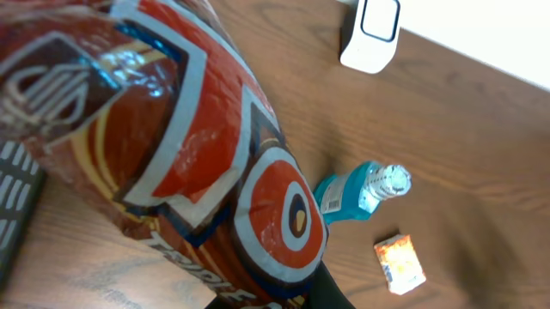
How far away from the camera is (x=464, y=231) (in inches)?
19.83

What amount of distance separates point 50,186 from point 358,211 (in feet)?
1.18

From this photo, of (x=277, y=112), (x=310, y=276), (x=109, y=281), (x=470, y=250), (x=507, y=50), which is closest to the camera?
(x=310, y=276)

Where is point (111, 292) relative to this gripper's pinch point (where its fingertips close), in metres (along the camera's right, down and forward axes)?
(-0.189, 0.124, 0.222)

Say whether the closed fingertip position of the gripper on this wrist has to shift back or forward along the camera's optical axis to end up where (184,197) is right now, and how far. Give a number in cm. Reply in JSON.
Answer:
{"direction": "back", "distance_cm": 4.5}

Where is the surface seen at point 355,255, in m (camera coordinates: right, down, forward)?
(0.119, 0.153, 0.424)

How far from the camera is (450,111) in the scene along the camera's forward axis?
1.910ft

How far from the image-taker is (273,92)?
458 mm

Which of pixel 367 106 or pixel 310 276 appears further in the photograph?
pixel 367 106

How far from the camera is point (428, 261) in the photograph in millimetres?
463

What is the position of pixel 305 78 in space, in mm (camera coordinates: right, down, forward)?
(49, -133, 486)

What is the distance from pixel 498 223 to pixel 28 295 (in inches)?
28.91

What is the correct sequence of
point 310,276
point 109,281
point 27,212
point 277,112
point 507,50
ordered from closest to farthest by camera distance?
1. point 310,276
2. point 27,212
3. point 109,281
4. point 277,112
5. point 507,50

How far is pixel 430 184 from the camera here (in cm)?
51.0

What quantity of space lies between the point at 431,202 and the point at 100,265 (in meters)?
0.52

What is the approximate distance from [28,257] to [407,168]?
553 millimetres

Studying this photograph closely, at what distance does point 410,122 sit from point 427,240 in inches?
8.62

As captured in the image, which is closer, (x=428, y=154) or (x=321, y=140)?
(x=321, y=140)

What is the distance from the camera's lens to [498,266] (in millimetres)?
508

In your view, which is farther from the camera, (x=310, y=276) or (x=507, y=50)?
(x=507, y=50)

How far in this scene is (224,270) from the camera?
0.06m

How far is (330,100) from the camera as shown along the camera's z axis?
19.29 inches

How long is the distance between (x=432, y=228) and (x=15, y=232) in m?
0.57

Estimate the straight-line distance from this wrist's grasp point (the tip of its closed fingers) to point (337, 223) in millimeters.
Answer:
355

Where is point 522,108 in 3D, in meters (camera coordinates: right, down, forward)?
(0.591, -0.112, 0.667)

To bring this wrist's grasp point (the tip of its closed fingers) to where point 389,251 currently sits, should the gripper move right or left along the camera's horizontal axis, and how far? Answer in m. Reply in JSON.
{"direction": "right", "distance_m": 0.169}

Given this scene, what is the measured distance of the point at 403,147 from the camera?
51.3 cm
